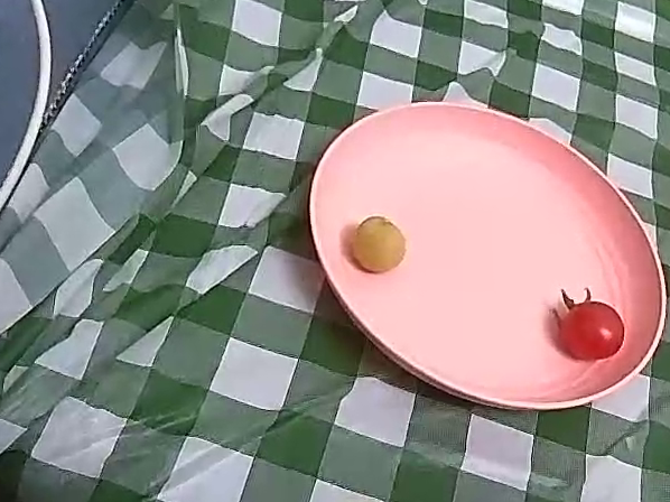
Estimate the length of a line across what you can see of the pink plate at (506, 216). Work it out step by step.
Real span ≈ 19.6 cm
Edge pixels: (318, 162), (652, 350)
Span in the image = √((652 − 318)² + (350 − 162)²) = 383 px
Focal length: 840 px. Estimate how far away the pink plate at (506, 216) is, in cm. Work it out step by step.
Depth = focal length × real span / span in the image = 840 × 19.6 / 383 = 43.0 cm
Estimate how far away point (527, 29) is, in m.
0.562
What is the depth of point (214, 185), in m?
0.424
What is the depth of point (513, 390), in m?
0.395
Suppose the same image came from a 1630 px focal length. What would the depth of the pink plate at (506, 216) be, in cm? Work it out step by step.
Depth = focal length × real span / span in the image = 1630 × 19.6 / 383 = 83.4 cm
